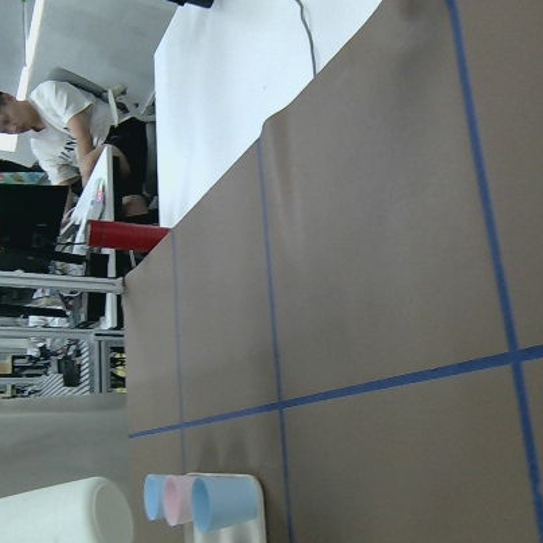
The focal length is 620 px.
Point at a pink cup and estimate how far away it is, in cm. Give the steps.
Position in the image: (179, 484)
Opposite edges: (180, 475), (180, 523)
Size in pixels = 523 - 475 = 48 px
Physical size: about 7.1 cm
Distance = focal length * physical size / size in pixels = 620 * 7.1 / 48 = 91.7 cm
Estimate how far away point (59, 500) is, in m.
0.461
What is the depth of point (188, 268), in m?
1.179
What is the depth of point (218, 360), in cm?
103.7
